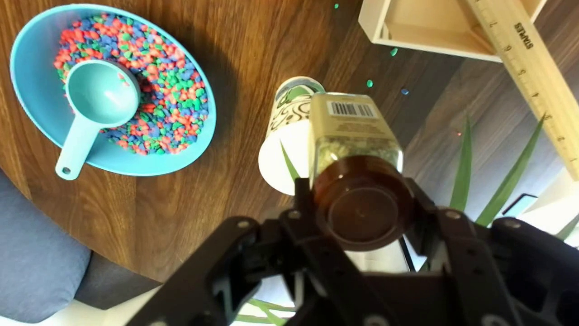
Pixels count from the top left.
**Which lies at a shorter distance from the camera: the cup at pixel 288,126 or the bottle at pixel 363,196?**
the bottle

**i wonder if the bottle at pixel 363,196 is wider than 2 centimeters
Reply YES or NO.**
YES.

